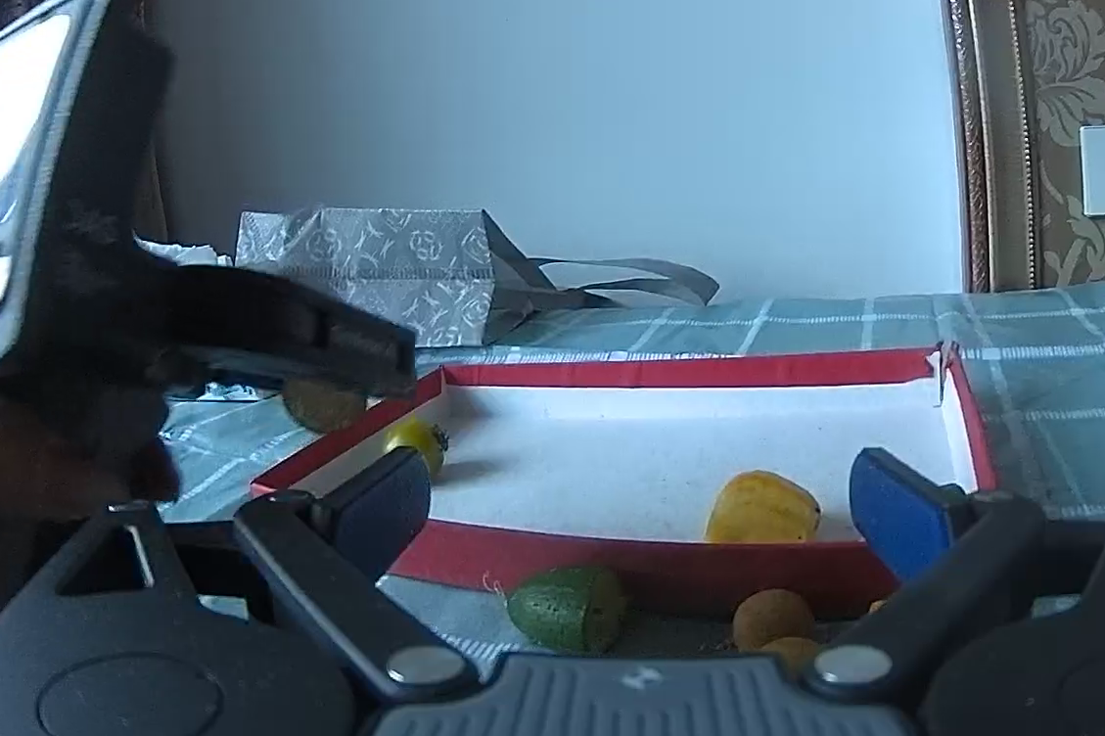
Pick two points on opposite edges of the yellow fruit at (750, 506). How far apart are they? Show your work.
Real size ≈ 4.1 cm
Edge pixels: (713, 506), (818, 506)
Size in the image = 818 − 713 = 105 px
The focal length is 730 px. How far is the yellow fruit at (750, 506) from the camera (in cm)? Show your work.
Depth = focal length × real size ÷ size in the image = 730 × 4.1 ÷ 105 = 28.5 cm
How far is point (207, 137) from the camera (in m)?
1.065
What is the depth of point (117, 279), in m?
0.134
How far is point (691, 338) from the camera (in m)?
0.583
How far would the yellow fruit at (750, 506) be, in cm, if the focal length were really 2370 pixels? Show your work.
Depth = focal length × real size ÷ size in the image = 2370 × 4.1 ÷ 105 = 92.5 cm
